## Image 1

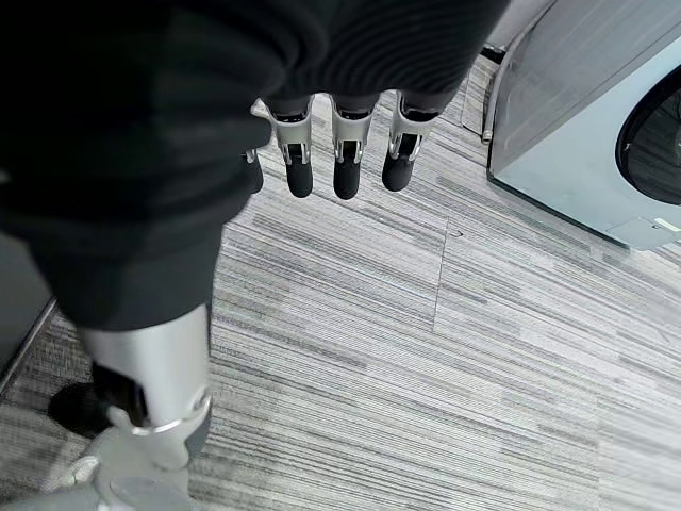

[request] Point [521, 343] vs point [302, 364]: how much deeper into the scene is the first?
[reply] 15.8cm.
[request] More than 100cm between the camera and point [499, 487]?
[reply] No.
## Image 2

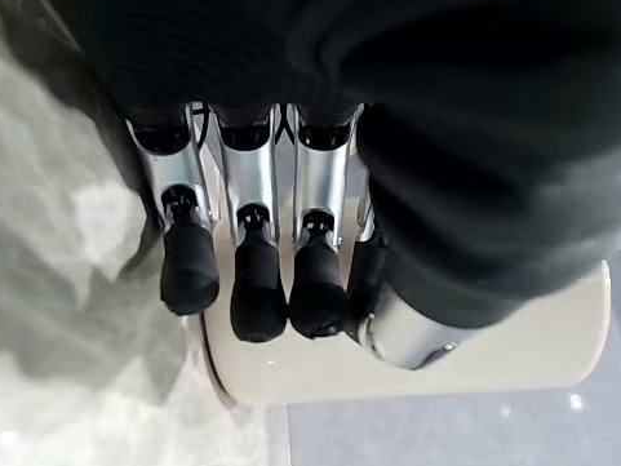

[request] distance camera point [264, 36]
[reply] 6.7cm.
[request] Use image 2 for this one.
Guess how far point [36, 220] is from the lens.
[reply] 7.5cm.
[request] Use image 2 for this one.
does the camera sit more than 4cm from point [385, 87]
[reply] Yes.
